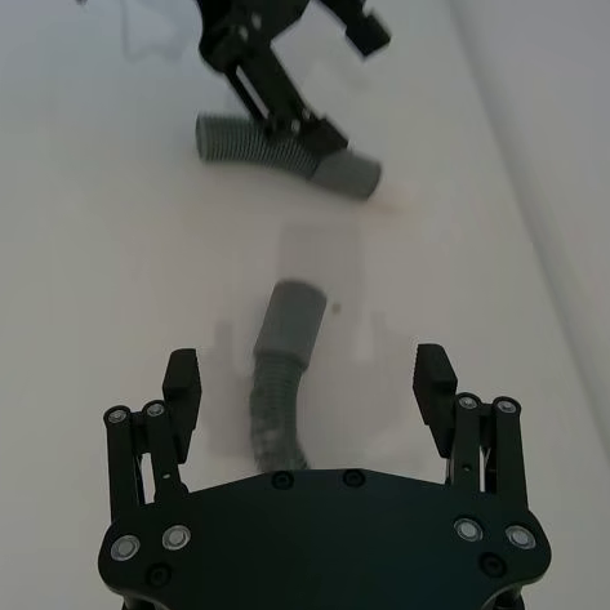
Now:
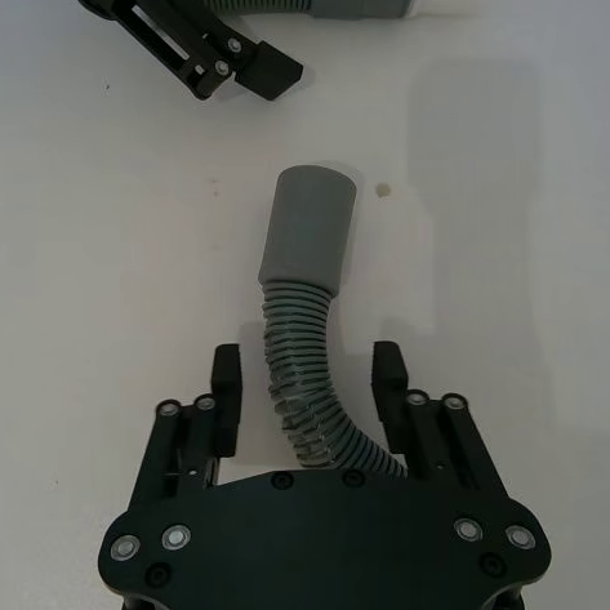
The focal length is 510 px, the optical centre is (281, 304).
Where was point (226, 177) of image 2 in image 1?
[233, 273]
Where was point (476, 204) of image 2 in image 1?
[395, 333]
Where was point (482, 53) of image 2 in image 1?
[409, 238]
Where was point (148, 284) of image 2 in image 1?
[163, 336]
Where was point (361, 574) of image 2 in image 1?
on the gripper
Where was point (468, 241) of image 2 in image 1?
[388, 357]
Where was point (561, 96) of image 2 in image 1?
[452, 277]
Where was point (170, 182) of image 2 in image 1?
[192, 266]
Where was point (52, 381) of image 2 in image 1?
[71, 395]
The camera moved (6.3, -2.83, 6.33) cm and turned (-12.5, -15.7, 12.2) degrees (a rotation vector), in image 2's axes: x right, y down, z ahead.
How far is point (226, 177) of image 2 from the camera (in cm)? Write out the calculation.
In image 1: (233, 273)
Lens distortion: small
With the camera's turn undone = (233, 273) rotated by (12.5, 15.7, -12.2) degrees = (356, 153)
Disparity in x = 356 - 226 = 130 px
Pixels from centre = 356 - 281 = 75 px
Depth = (focal length · move right - pixels from centre · move ahead) / disparity = (510 · 6.3 - 75 · 6.33) / 130 = (3213 - 474.75) / 130 = 2738.25 / 130 = 21.1 cm
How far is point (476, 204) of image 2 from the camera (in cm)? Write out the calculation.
In image 1: (395, 333)
Lens distortion: small
With the camera's turn undone = (395, 333) rotated by (12.5, 15.7, -12.2) degrees = (550, 174)
Disparity in x = 550 - 476 = 74 px
Pixels from centre = 550 - 281 = 269 px
Depth = (focal length · move right - pixels from centre · move ahead) / disparity = (510 · 6.3 - 269 · 6.33) / 74 = (3213 - 1702.77) / 74 = 1510.23 / 74 = 20.4 cm
